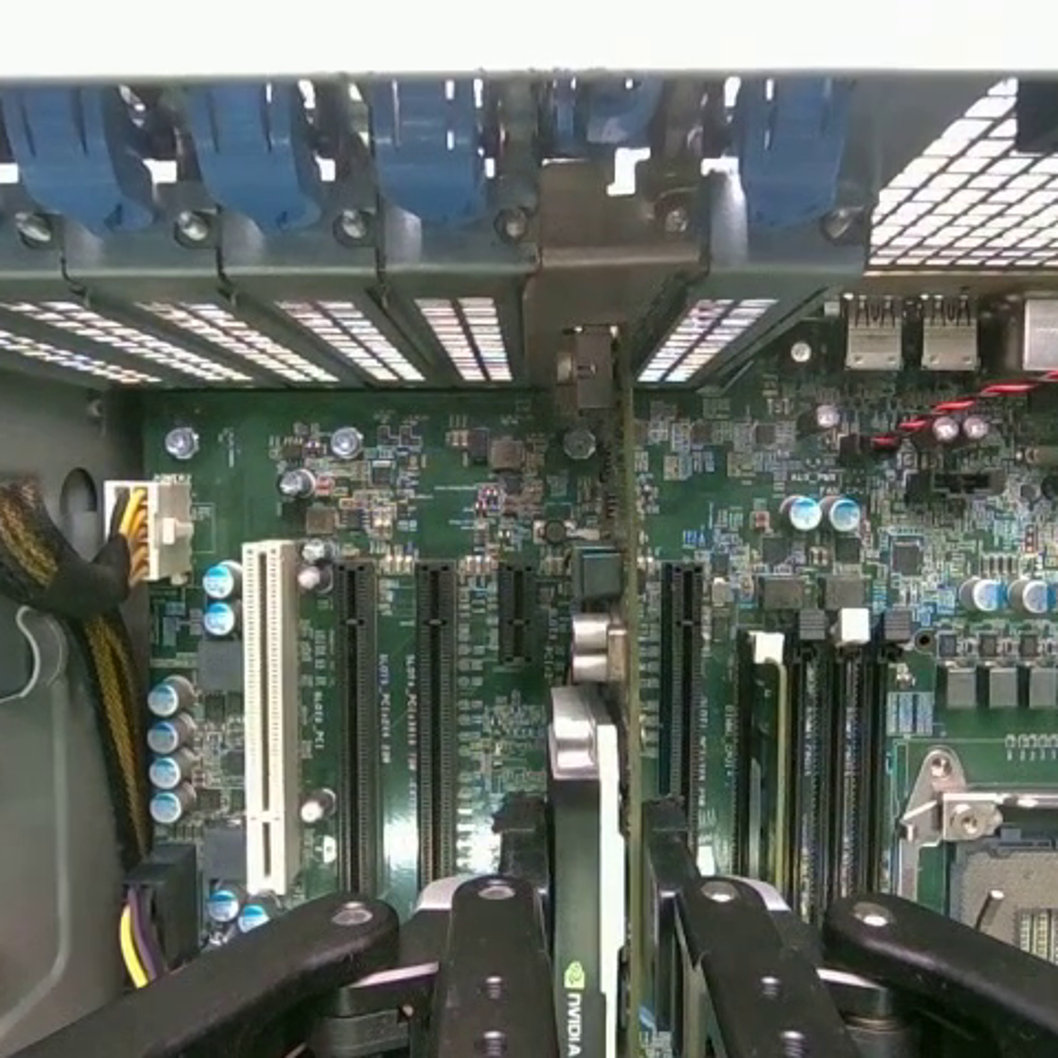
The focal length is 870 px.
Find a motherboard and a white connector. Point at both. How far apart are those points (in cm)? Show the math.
Motherboard: at (929, 655), depth ≈ 22.1 cm
White connector: at (267, 560), depth ≈ 20.8 cm
Gap across the image ≈ 16.7 cm
Depth gap = 22.1 - 20.8 = 1.3 cm
Total distance = √(gap across the image² + depth gap²) = √(16.7² + 1.3²) = 16.8 cm
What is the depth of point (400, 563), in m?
0.22
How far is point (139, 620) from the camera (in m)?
0.22
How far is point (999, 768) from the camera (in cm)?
22.1
